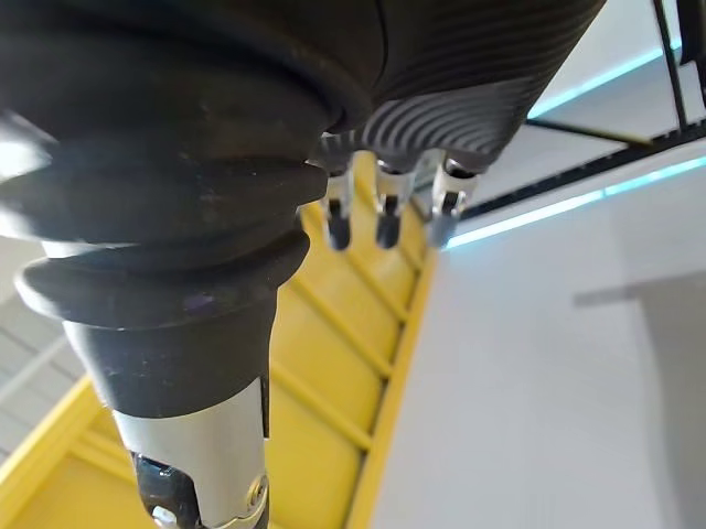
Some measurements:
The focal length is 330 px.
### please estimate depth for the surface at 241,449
9.6 centimetres

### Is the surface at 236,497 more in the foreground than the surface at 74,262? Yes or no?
No

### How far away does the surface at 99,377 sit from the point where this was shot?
7.2 centimetres

